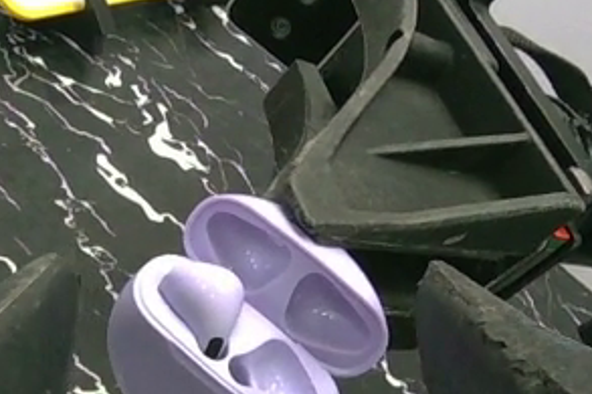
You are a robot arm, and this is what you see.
What's the grasp width for the lavender earbud at (201, 291)? 1.4 cm
Range to the lavender charging case at (233, 338)? 15.4 cm
what is distance of the lavender earbud at (201, 291) to the camera 15.0 cm
